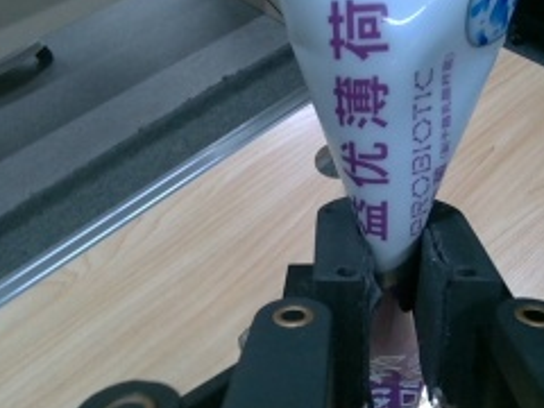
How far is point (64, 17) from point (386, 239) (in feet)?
4.530

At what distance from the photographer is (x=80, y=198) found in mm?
1383

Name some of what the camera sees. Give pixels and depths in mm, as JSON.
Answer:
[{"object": "tube", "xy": [400, 87], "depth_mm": 63}]

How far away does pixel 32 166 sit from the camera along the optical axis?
1479 mm

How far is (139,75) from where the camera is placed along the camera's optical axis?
65.81 inches

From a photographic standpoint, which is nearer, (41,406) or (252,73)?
(41,406)

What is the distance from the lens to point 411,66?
0.200 feet

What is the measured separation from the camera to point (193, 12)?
1877 millimetres

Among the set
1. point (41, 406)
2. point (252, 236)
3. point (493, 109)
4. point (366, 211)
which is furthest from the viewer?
point (493, 109)

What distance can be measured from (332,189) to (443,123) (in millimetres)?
393

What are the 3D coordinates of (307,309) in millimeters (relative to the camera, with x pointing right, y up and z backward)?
(5, -16, -73)

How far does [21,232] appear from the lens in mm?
1343

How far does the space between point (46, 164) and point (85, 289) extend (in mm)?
1150

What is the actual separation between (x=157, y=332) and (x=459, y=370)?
35.4 centimetres

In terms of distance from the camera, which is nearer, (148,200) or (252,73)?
(148,200)

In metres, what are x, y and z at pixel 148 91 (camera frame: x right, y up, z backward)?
(-0.383, 0.354, -1.611)

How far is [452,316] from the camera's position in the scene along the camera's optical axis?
0.246 ft

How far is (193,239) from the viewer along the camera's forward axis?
1.492 ft
